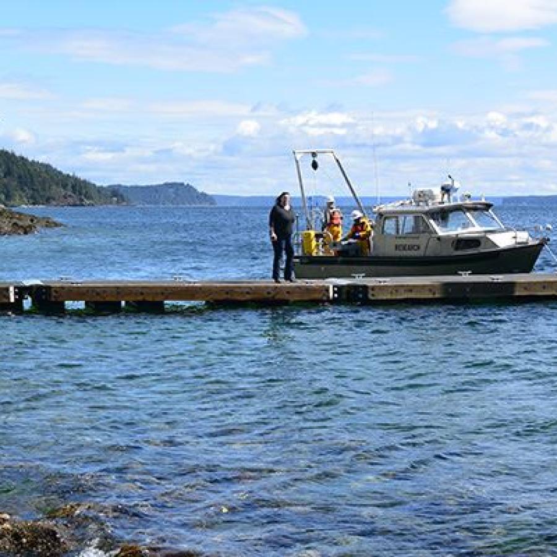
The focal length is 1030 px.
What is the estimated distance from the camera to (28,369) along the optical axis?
54.6 ft

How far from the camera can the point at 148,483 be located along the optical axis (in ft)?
33.2

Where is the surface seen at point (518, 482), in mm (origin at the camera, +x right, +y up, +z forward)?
(2339, -1984, 10055)

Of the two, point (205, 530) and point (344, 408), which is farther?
point (344, 408)

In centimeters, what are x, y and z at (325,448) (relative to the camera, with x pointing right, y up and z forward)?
(52, -187, 1136)

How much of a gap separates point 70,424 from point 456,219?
54.3ft

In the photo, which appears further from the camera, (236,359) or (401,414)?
(236,359)

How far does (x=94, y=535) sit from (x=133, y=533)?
0.33 m

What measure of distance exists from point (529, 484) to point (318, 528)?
2.35m

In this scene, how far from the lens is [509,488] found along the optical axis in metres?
9.87

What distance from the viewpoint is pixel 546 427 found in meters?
12.1

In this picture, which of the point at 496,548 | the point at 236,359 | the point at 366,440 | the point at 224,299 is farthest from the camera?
the point at 224,299

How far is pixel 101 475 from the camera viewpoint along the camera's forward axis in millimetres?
10430

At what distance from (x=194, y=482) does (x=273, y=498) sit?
916mm

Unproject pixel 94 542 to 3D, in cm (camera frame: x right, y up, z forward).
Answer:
(-150, -216, 846)

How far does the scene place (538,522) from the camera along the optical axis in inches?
351

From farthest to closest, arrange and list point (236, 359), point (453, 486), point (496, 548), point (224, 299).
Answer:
point (224, 299) > point (236, 359) > point (453, 486) > point (496, 548)

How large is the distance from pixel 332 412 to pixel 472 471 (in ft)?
9.86

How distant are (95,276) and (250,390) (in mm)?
27962

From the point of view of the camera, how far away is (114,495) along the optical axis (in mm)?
9758

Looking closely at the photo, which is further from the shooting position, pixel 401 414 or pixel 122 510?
pixel 401 414

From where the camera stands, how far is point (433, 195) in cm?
2758

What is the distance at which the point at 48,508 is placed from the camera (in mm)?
9414
